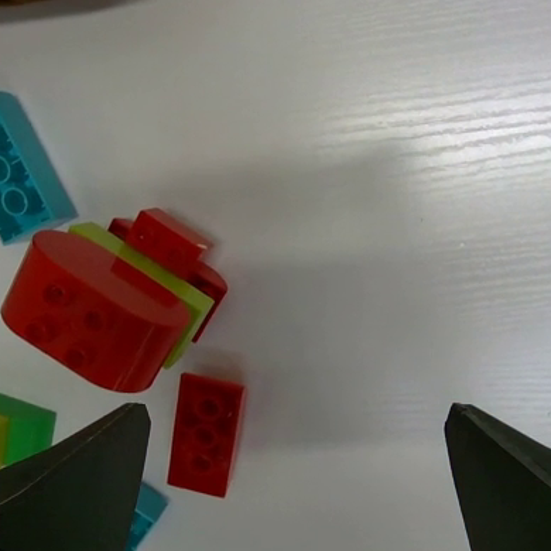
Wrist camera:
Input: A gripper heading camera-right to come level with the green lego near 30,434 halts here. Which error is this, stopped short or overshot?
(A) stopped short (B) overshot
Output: B
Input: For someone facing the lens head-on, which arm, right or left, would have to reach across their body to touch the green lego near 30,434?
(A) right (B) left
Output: B
